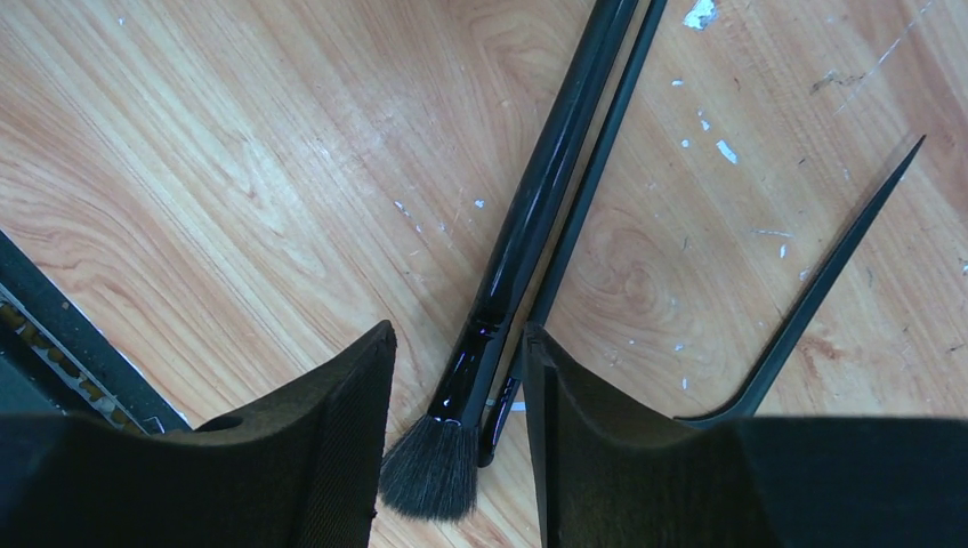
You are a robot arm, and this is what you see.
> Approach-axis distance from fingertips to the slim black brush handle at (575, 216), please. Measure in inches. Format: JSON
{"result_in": 1.3}
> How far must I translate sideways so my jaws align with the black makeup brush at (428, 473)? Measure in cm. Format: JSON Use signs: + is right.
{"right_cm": -1.2}
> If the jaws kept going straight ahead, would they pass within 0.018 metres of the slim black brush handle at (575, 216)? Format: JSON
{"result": false}
